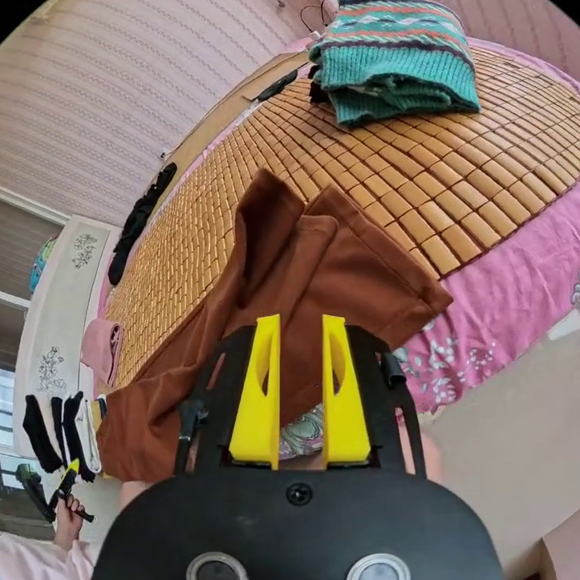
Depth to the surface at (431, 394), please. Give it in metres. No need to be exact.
Maybe 0.15 m.
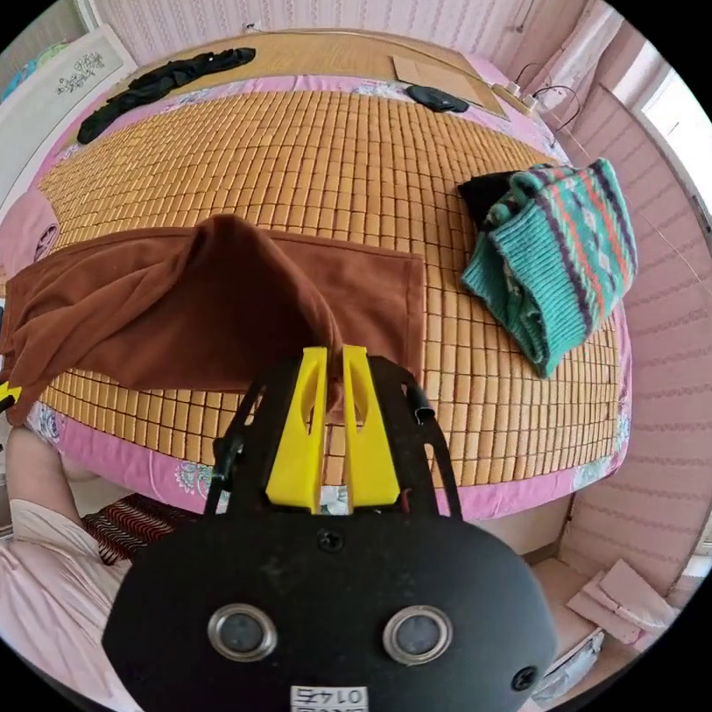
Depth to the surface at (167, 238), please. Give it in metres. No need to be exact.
Maybe 0.27 m.
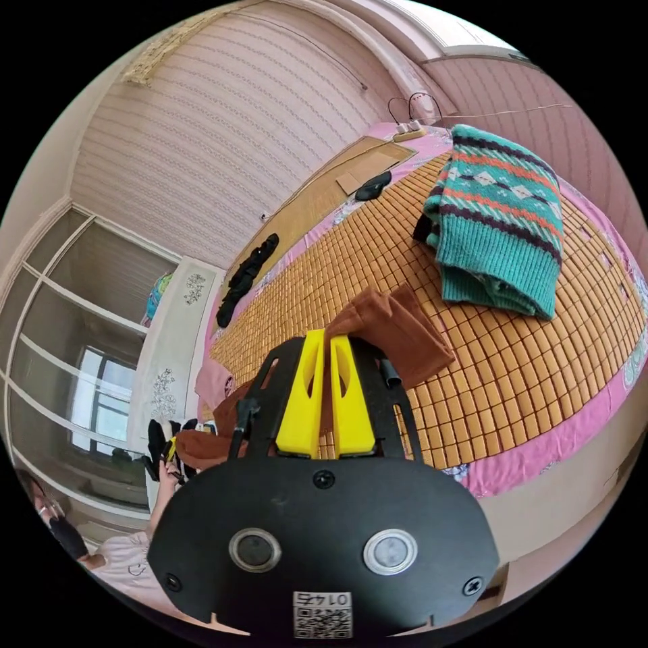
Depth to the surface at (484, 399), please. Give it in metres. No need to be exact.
Maybe 0.21 m.
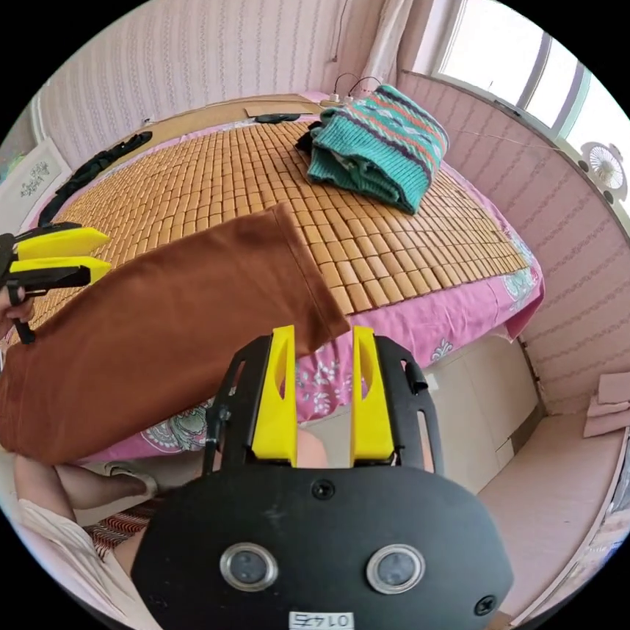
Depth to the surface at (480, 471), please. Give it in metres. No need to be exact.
Maybe 0.51 m.
